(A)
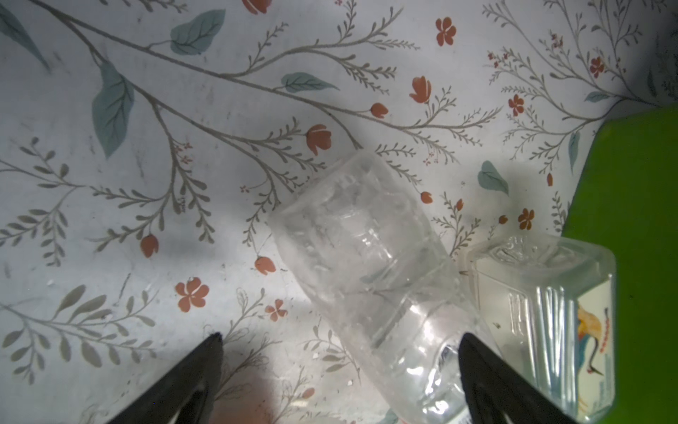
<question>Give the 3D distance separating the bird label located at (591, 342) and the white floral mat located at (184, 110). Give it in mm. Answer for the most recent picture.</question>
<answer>237</answer>
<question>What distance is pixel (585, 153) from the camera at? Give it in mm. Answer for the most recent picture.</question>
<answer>199</answer>
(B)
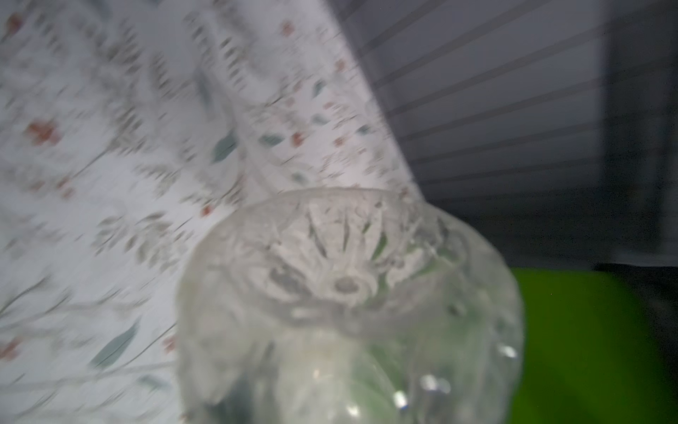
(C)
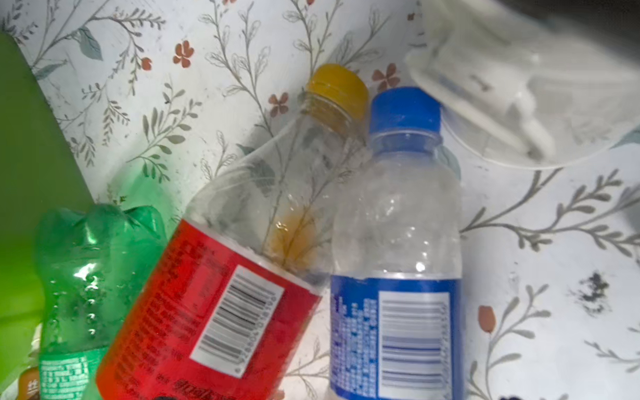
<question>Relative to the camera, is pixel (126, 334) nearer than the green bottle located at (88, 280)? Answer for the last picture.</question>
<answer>yes</answer>
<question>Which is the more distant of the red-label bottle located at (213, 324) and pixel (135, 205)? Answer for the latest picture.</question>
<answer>pixel (135, 205)</answer>
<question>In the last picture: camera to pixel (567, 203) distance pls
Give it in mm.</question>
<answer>146</answer>
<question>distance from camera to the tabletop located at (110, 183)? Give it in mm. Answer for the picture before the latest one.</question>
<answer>177</answer>
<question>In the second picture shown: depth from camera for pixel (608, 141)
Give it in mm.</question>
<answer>328</answer>
